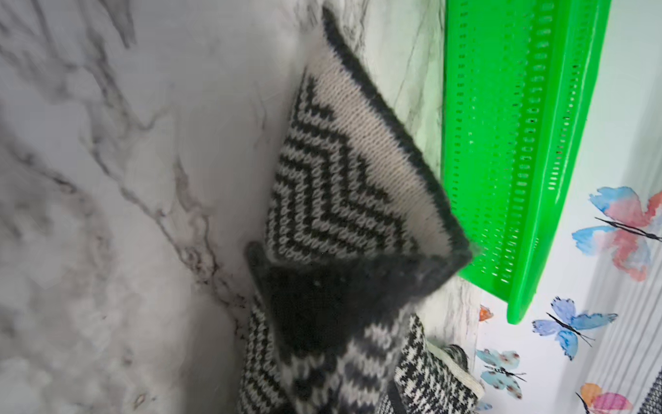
- estimated depth of the spot at pixel (65,289): 4.4 inches.
- Distance (the spot at pixel (149,5), the spot at pixel (456,69)): 10.2 inches.
- the spot at pixel (175,323) depth value: 5.8 inches.
